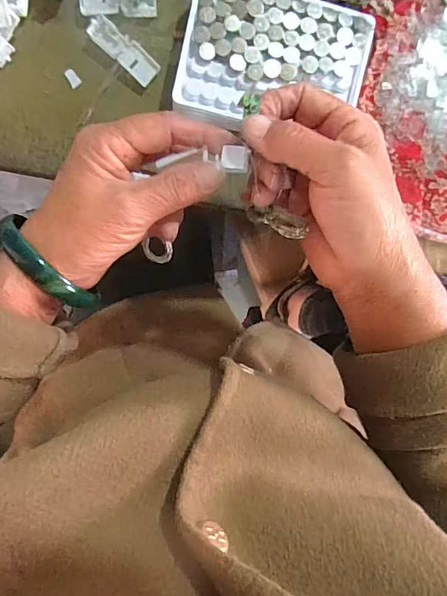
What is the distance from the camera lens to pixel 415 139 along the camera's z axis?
0.331m

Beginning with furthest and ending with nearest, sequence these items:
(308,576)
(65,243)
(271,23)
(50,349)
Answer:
(271,23) → (50,349) → (65,243) → (308,576)

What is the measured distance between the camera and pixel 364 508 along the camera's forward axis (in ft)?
0.636

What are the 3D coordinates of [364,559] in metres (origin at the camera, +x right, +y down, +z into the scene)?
(0.058, 0.108, 0.173)

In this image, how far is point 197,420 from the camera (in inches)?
8.85

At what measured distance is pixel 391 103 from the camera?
1.072 ft

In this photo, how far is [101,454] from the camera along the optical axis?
0.196 meters

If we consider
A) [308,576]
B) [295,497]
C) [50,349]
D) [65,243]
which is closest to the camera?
[308,576]

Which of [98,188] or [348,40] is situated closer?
[98,188]

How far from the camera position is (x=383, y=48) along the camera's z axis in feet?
1.052

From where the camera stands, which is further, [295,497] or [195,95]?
[195,95]

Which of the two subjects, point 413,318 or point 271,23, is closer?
point 413,318

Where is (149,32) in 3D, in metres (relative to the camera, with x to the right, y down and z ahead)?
(-0.056, -0.199, 0.330)

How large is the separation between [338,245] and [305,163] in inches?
1.86

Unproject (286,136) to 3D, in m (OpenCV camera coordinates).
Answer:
(0.032, -0.082, 0.222)

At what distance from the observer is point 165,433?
8.41 inches

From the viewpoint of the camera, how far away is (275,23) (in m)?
0.306

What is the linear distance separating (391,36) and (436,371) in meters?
0.249

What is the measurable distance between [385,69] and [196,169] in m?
0.183

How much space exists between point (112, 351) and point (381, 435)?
0.792 ft

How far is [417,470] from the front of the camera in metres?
0.250

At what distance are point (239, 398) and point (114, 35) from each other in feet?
0.920

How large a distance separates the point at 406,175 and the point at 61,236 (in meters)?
0.257
